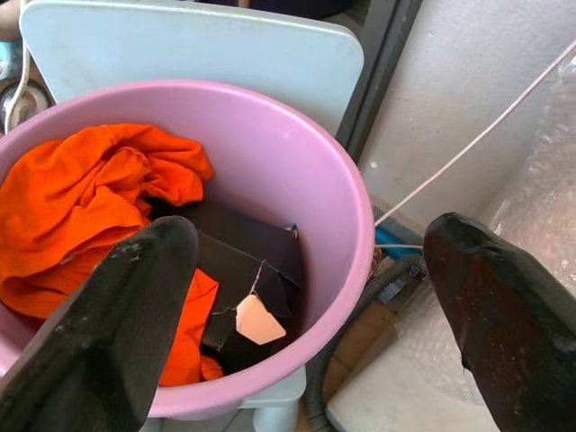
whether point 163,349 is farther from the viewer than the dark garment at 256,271 No
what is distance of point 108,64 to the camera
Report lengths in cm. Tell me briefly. The z-distance from the camera to point 108,64 is 39.3 centimetres.
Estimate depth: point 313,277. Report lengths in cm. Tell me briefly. The range from the camera to point 313,277 is 40.0 centimetres.
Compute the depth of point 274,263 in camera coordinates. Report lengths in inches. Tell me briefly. In camera coordinates, point 274,263 has a depth of 15.1 inches.
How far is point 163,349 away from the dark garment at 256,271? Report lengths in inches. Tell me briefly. The dark garment at 256,271 lies at a distance from point 163,349 of about 11.4 inches.
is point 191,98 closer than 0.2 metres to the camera No
